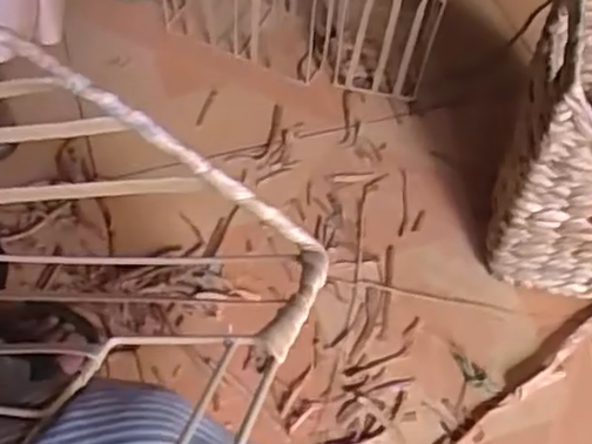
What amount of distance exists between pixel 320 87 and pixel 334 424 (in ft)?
1.401

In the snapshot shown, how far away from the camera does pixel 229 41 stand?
3.329ft

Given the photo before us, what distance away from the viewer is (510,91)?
3.165 feet

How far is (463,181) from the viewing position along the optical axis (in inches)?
36.27

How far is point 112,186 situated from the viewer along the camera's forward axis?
35.3cm

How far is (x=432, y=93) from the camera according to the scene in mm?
1018

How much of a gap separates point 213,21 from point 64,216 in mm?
388

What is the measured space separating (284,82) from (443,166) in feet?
0.736

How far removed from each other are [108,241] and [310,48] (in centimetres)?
36.0

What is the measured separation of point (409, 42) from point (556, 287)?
325 mm

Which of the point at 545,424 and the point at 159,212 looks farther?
the point at 159,212

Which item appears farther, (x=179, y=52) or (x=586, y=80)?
(x=179, y=52)

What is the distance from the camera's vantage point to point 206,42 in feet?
3.277

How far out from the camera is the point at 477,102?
98.1cm

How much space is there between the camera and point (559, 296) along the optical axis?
83.7cm

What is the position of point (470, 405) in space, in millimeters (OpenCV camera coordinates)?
(170, 178, 773)

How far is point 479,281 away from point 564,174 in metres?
0.203

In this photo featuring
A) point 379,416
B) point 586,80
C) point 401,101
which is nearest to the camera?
point 379,416

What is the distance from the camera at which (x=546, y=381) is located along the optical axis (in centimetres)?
78.4

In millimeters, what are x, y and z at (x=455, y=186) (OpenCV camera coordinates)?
(187, -43, 919)

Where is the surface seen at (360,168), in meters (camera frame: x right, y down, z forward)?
(0.076, -0.064, 0.922)

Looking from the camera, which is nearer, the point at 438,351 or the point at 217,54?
the point at 438,351

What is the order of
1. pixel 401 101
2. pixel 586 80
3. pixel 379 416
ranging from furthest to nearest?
pixel 401 101 → pixel 586 80 → pixel 379 416
